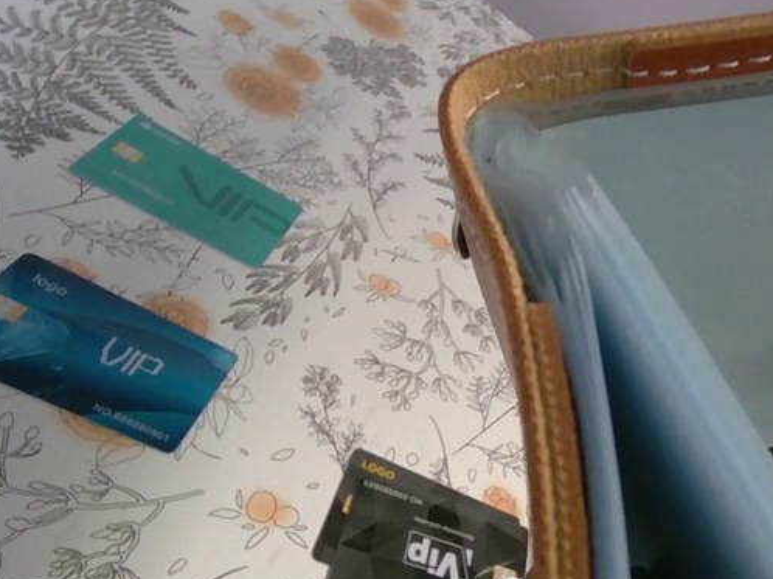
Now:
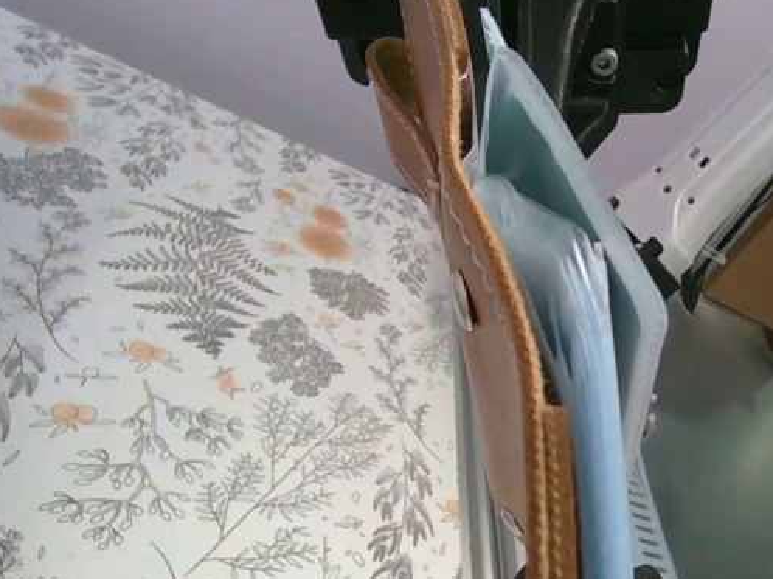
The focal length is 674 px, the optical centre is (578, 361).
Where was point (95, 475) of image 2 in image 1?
[395, 344]
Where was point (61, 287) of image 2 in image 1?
[385, 170]
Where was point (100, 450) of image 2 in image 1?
[400, 323]
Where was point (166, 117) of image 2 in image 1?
[476, 28]
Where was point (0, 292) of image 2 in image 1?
[343, 165]
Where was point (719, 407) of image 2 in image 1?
out of view
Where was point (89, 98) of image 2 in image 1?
[419, 0]
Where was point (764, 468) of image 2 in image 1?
out of view
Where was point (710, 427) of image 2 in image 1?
out of view
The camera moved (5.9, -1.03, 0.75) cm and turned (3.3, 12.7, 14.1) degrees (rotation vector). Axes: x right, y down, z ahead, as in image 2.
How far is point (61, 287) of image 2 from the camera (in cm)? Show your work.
Match in image 1: (385, 170)
Lens distortion: too large to triangulate
Depth by eye ~ 36.4 cm
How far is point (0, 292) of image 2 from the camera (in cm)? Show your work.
Match in image 1: (343, 165)
Lens distortion: too large to triangulate
Depth by eye ~ 34.2 cm
